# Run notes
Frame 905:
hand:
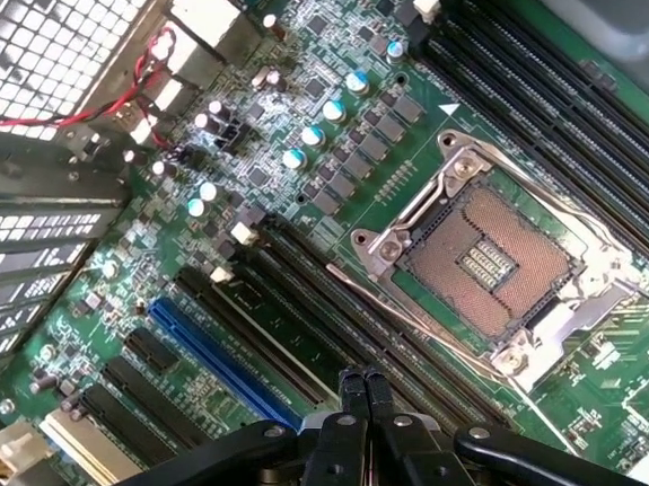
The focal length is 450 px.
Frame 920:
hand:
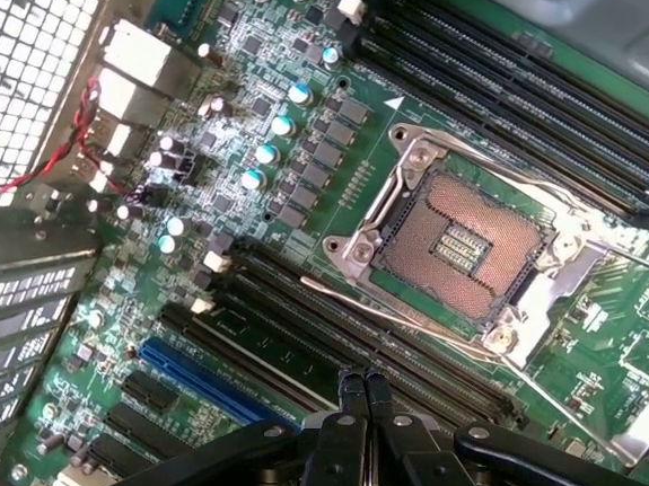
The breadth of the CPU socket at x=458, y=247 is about 0.060 m.
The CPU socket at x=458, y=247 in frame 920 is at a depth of 0.190 m.
